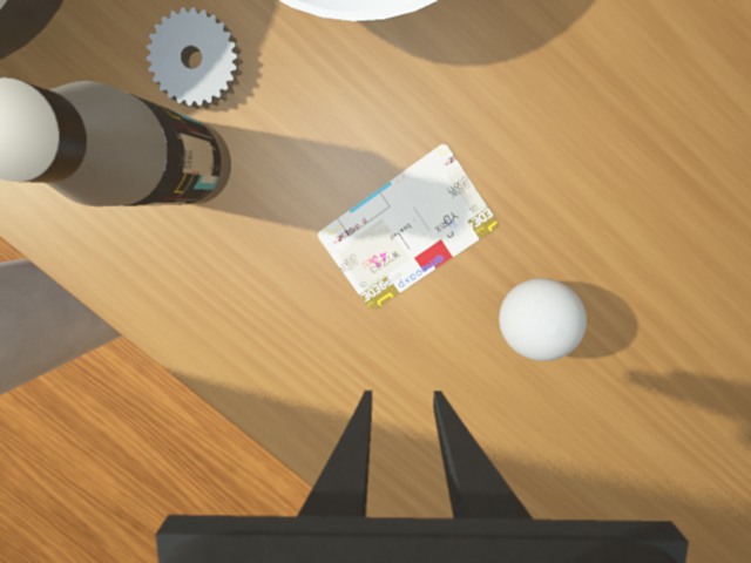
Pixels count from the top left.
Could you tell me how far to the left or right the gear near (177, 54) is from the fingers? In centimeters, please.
Left 11.4 centimeters.

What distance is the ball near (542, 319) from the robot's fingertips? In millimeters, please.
Around 100 millimeters.

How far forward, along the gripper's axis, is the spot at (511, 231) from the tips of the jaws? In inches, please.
Around 4.5 inches.

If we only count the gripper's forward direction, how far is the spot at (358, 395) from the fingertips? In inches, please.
Around 4.5 inches.

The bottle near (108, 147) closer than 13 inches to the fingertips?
Yes.

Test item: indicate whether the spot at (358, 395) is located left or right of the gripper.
Left.

